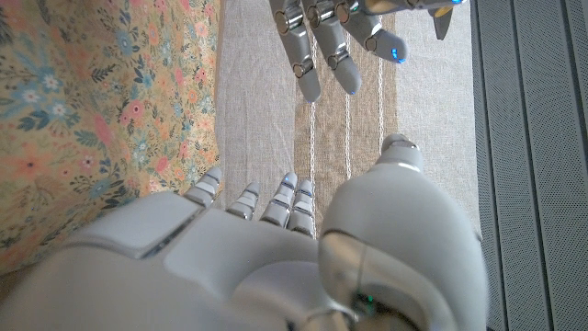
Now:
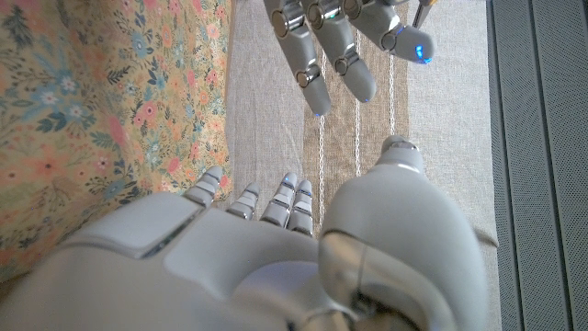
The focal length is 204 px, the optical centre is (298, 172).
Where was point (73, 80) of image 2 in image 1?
[55, 78]
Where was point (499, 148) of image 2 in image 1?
[484, 146]
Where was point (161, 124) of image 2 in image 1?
[148, 123]
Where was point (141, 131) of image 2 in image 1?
[128, 130]
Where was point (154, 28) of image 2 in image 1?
[140, 26]
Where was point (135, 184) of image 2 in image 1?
[122, 183]
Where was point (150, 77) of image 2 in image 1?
[136, 75]
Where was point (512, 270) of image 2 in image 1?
[496, 263]
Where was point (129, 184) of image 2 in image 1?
[115, 183]
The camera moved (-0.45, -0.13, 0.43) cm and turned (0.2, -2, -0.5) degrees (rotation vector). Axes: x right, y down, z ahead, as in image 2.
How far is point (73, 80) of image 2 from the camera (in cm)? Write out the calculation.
Match in image 1: (55, 78)
Lens distortion: small, but non-square pixels can throw off triangulation
Depth by eye ≈ 12.1 cm
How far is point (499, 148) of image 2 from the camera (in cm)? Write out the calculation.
Match in image 1: (484, 146)
Lens distortion: small
Corrected for the turn = (484, 146) rotated by (-0.2, 2, 0.5) degrees = (498, 148)
Parallax in x = 498 − 499 = -1 px, too small to triangulate
Depth by eye ≈ 120.9 cm
